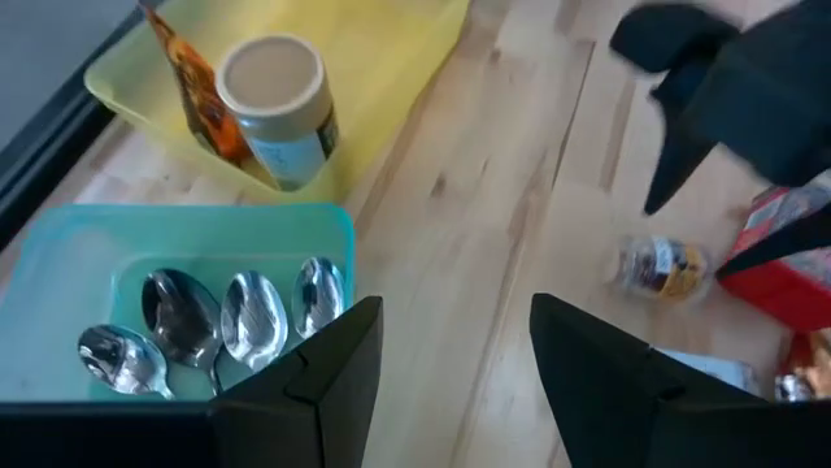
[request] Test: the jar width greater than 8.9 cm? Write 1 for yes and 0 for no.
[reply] 0
